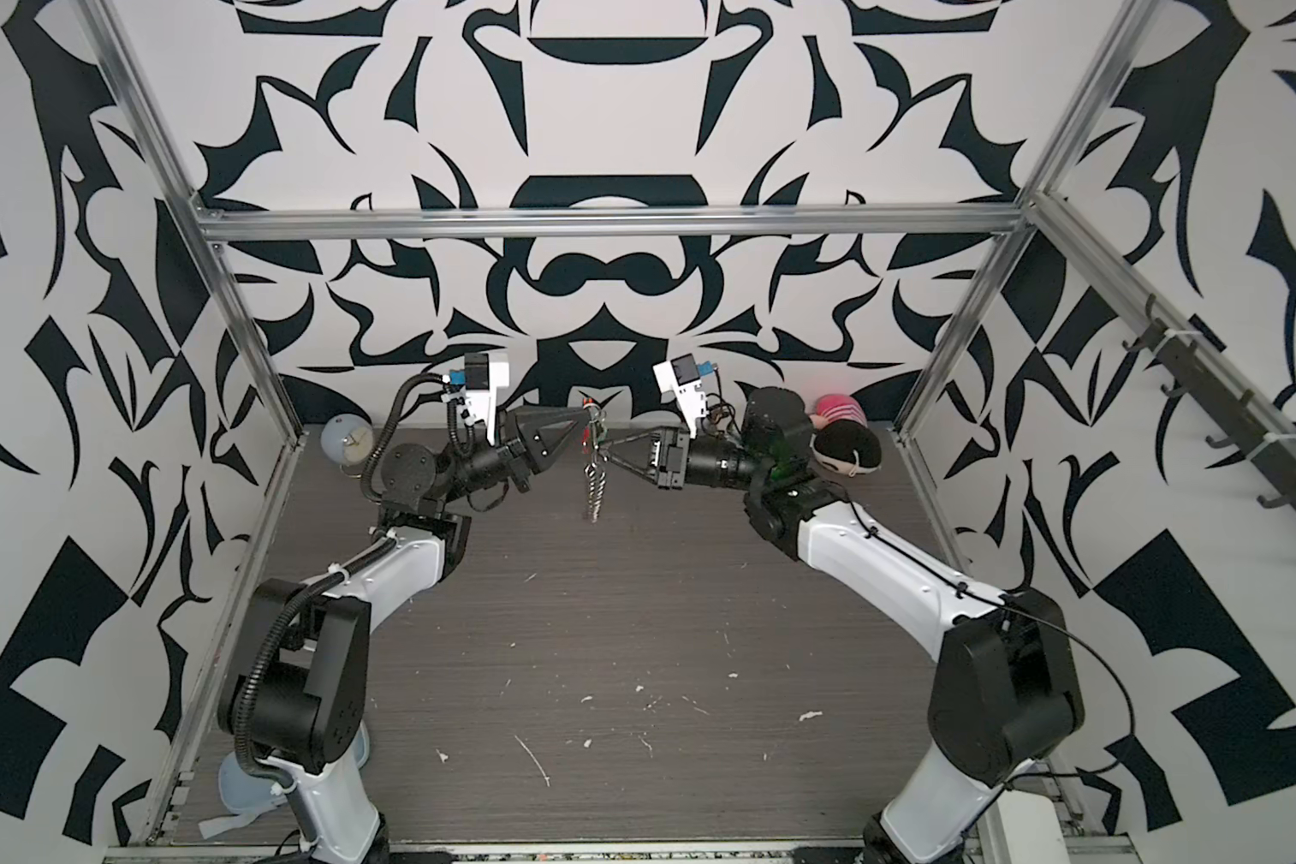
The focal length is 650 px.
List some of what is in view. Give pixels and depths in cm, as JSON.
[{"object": "aluminium frame", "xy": [223, 223], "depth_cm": 95.1}]
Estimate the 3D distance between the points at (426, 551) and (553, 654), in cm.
35.8
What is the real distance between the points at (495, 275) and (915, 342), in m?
0.748
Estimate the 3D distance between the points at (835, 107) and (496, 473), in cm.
66.7
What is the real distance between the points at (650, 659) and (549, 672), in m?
0.147
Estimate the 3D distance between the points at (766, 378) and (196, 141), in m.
0.974
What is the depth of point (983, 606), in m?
0.497
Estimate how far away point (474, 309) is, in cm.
109.3
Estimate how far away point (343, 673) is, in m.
0.494
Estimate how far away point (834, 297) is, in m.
1.091
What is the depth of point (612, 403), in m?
1.253
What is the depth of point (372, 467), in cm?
59.1
